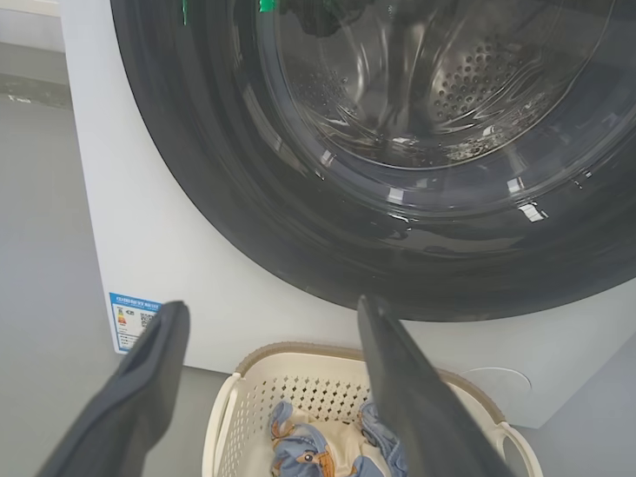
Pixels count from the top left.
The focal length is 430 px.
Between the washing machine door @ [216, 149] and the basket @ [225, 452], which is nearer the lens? the washing machine door
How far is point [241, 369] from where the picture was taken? 42.7 centimeters
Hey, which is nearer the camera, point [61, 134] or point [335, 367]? point [335, 367]
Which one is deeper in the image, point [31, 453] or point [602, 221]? point [31, 453]
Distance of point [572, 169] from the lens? 34.2 centimeters
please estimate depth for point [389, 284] 38.8 centimeters
